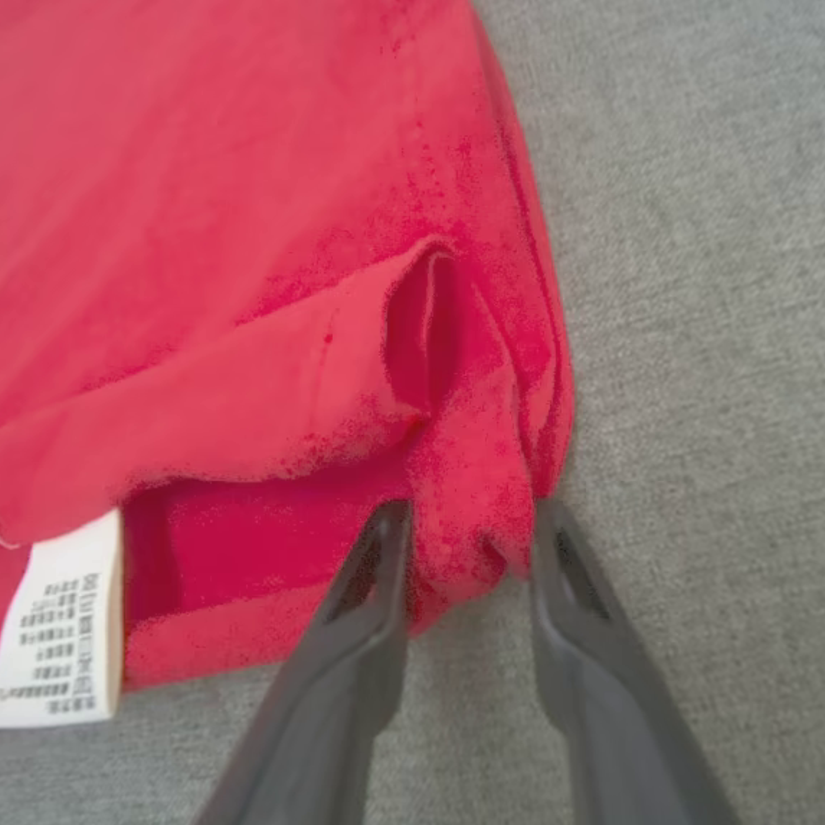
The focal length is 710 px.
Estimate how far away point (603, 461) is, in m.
0.105
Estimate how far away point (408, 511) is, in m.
0.101
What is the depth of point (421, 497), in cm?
10.9
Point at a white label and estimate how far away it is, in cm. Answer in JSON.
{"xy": [55, 625], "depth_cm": 11.6}
